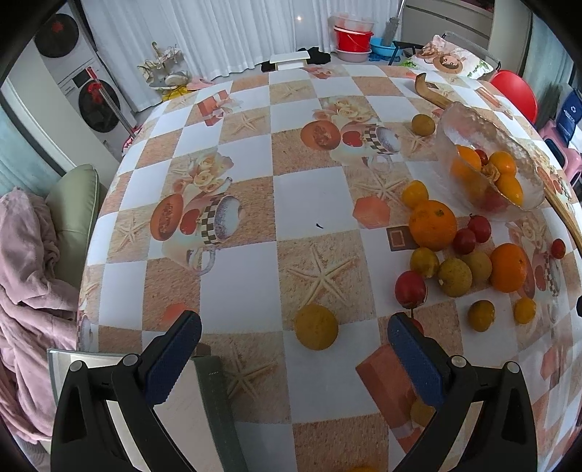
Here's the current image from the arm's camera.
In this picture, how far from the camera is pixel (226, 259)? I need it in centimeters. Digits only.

16.6

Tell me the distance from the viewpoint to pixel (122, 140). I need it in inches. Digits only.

46.0

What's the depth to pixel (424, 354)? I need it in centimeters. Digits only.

6.9

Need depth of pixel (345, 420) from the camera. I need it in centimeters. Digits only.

11.0

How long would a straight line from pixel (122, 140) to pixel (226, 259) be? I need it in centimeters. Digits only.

177.9

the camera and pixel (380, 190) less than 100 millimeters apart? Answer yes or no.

no

